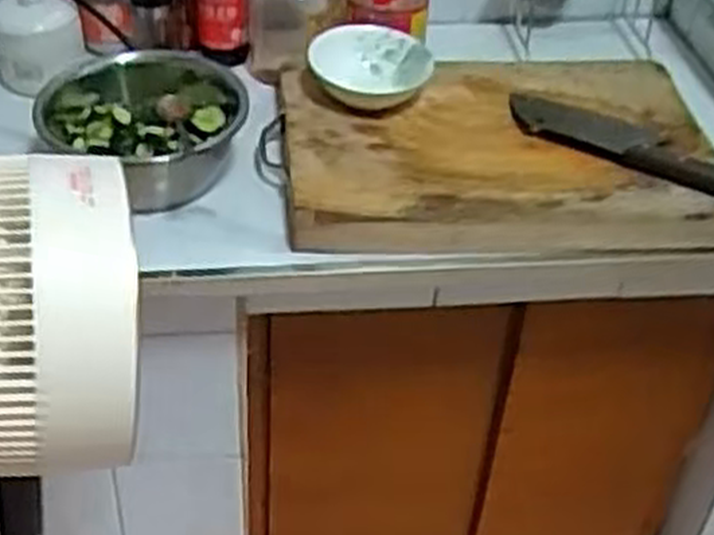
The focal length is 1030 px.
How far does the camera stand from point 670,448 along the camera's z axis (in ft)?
4.235

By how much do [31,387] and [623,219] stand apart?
57.7 centimetres

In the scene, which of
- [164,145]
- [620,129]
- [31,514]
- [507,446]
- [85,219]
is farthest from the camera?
[507,446]

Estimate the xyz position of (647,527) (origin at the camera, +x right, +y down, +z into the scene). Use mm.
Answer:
(383, 343, 1384)

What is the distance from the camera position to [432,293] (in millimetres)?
1000

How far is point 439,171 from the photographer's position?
3.320 feet

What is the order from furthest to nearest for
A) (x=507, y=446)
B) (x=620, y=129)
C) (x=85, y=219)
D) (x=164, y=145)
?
(x=507, y=446)
(x=620, y=129)
(x=164, y=145)
(x=85, y=219)

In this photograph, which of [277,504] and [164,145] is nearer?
[164,145]

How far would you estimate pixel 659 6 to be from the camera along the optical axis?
4.328ft

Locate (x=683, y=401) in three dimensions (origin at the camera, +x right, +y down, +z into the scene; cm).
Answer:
(38.4, 15.7, 123.3)

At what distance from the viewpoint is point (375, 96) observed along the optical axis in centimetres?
104.7

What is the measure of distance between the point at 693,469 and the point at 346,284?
0.601m

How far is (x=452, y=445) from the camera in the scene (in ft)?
4.202

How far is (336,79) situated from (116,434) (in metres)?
0.495

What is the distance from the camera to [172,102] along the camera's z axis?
40.70 inches

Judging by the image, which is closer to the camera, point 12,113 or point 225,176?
point 225,176

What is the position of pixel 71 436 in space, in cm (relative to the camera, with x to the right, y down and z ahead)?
(-19.3, 11.4, 68.5)

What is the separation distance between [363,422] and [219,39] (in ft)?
1.596

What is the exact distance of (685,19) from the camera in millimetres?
1308

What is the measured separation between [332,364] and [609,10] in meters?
0.568

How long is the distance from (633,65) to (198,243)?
21.03 inches

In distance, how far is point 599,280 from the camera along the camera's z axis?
1.034 meters

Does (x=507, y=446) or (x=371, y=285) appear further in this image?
(x=507, y=446)
